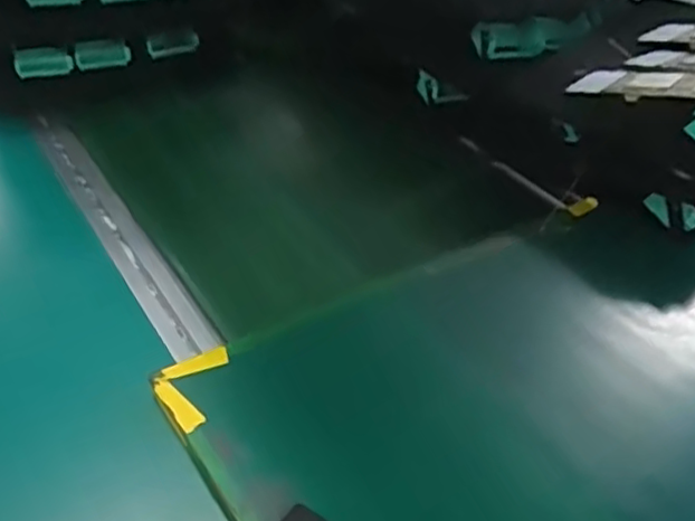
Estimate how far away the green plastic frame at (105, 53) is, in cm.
89.8
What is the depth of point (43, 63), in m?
0.875
